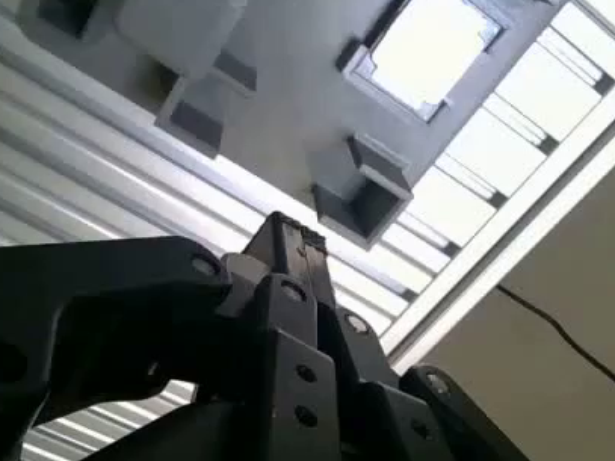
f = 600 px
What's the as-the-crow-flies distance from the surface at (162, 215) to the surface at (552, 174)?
22.5 centimeters.

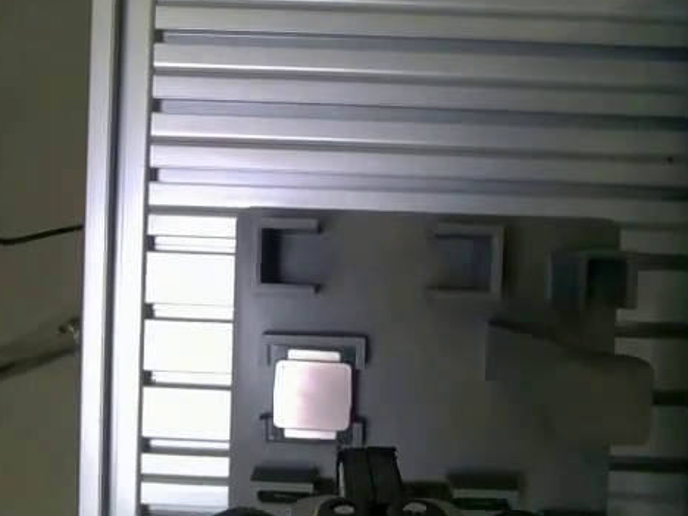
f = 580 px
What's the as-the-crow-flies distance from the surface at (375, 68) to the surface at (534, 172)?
10.9 centimeters.

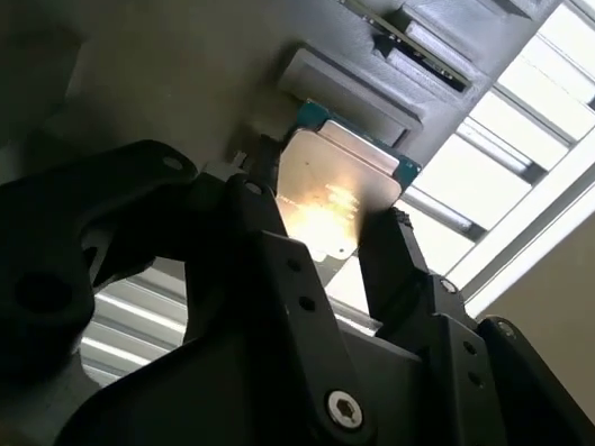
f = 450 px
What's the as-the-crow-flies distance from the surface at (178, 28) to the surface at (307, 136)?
7.2 centimeters.

